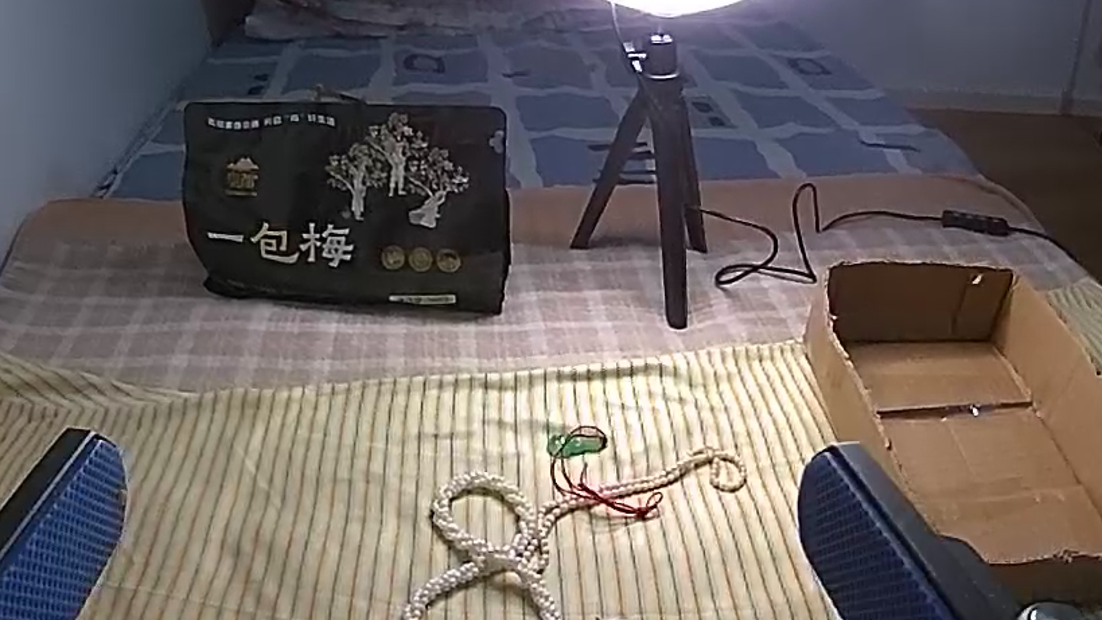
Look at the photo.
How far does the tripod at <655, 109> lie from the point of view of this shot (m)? 0.563 meters
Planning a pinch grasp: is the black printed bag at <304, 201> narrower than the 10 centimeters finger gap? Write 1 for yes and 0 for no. 0
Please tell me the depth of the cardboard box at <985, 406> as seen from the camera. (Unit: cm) 44.8 centimeters
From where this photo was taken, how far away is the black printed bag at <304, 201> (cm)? 57.5 centimeters
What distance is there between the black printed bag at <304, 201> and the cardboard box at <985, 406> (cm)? 48.6 centimeters
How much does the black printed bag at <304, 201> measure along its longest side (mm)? 236 millimeters
